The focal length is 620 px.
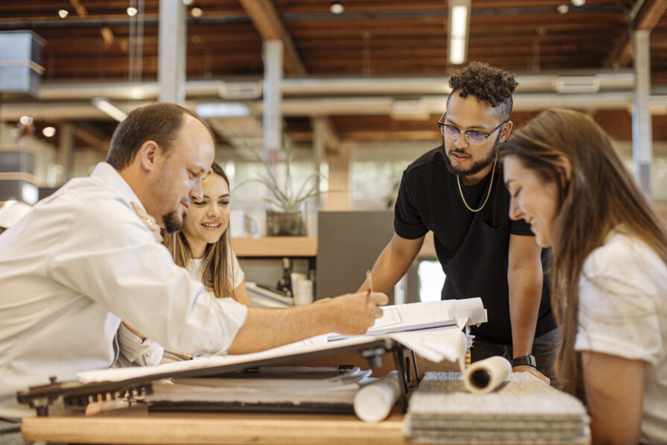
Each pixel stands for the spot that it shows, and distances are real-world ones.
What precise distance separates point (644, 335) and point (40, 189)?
3.63m

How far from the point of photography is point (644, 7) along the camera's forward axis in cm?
720

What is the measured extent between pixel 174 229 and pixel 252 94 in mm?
7695

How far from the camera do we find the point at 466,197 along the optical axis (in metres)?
1.86

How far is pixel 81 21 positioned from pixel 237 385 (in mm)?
8504

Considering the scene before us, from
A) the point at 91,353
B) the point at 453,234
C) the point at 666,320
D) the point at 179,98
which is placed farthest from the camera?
the point at 179,98

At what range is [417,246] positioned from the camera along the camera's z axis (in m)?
1.94

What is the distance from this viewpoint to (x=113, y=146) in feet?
4.20

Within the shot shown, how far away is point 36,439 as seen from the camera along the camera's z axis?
0.81 metres

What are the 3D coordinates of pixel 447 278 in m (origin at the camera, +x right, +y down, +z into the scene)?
(0.38, 0.19, 2.08)

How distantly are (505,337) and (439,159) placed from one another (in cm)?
58

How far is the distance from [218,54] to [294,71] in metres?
1.22

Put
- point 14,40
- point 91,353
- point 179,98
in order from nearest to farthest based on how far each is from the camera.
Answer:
point 91,353 < point 179,98 < point 14,40

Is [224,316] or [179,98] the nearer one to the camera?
[224,316]

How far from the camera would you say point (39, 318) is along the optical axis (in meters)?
1.05

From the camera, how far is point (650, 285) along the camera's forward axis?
2.78 feet

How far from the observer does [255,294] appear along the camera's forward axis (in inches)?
98.3

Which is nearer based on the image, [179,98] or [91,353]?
[91,353]

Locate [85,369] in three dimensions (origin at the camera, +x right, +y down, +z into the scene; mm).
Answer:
(-428, 253, 1076)

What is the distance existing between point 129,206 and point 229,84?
7.91 meters

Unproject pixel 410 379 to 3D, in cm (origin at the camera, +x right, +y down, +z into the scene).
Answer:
(14, 28, 111)

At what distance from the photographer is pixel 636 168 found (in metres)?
8.08

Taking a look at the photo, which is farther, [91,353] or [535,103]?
[535,103]
